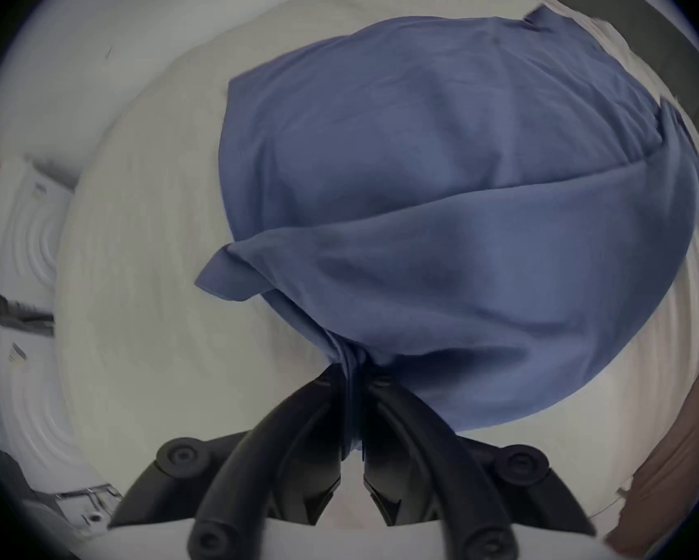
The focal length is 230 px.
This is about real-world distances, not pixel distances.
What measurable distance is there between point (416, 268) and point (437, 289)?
0.014 meters

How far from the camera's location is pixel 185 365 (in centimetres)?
13.1

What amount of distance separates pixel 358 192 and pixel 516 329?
0.107 m

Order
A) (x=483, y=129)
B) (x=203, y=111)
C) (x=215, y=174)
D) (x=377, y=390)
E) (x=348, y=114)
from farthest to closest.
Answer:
1. (x=203, y=111)
2. (x=215, y=174)
3. (x=348, y=114)
4. (x=483, y=129)
5. (x=377, y=390)

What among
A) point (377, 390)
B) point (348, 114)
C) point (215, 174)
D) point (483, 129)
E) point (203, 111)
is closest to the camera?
point (377, 390)

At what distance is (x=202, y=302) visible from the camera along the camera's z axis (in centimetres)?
13.3

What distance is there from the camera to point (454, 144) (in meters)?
0.111

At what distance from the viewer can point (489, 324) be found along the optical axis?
0.090 metres

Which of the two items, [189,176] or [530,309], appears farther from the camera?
[189,176]

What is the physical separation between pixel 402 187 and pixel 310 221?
53mm

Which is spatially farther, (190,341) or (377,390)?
(190,341)

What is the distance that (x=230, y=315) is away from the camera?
0.127 m

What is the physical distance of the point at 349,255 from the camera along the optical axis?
0.105 metres

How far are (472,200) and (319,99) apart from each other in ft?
0.435

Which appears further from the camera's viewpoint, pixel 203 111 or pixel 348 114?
pixel 203 111

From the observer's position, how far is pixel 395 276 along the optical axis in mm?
104

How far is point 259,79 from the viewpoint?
160 mm

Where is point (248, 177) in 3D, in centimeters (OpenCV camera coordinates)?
(-6.6, -6.6, 13.2)

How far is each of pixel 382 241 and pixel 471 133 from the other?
3.63 inches

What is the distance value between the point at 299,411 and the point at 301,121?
0.553 ft

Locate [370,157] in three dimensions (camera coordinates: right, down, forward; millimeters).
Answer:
(12, -70, 119)

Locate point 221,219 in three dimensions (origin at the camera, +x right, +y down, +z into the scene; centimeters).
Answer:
(-8.8, -4.0, 14.0)

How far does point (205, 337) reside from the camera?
129 millimetres
